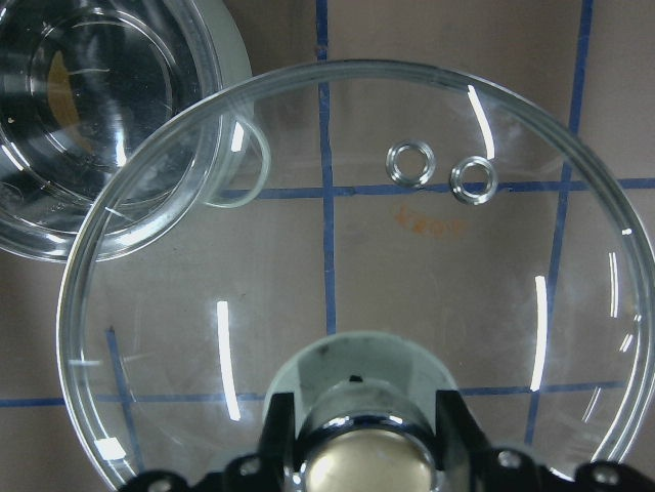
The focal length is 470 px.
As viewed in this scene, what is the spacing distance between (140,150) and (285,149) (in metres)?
0.28

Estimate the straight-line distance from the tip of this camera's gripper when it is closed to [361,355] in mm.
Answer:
22

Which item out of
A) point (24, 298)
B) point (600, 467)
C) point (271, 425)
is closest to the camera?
point (600, 467)

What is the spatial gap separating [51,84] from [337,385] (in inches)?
15.73

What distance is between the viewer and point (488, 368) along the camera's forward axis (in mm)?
536

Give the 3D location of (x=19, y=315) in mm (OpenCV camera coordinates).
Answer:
(-349, 80, 523)

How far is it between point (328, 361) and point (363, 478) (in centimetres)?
3.9

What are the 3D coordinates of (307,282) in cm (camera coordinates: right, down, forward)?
(-2.8, 4.2, 50.6)

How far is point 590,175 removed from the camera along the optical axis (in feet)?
0.63

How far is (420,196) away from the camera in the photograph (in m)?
0.48

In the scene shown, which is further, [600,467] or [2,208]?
[2,208]

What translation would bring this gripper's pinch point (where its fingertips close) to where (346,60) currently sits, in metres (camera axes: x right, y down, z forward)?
(-0.006, -0.131, 0.026)

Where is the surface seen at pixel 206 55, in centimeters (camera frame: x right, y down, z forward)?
(-8.5, -12.4, 31.5)

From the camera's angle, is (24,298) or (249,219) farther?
(24,298)

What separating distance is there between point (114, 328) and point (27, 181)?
170mm

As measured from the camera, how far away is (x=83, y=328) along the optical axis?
0.649ft

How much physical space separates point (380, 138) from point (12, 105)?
32.7cm

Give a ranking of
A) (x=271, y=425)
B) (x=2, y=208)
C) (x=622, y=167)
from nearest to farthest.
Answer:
(x=271, y=425) → (x=2, y=208) → (x=622, y=167)

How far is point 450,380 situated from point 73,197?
387mm

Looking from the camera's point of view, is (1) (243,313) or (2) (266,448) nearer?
(2) (266,448)

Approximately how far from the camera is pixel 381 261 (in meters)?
0.50

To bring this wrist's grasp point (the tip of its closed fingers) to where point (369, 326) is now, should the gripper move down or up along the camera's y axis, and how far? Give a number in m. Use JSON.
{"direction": "down", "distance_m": 0.032}

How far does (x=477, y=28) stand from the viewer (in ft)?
1.41

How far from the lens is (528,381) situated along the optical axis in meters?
0.54

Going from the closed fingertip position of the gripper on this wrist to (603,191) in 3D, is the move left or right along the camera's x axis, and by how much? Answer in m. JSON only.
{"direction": "right", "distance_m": 0.099}

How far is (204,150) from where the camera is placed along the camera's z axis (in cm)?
29.6

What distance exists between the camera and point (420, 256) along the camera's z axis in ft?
1.63
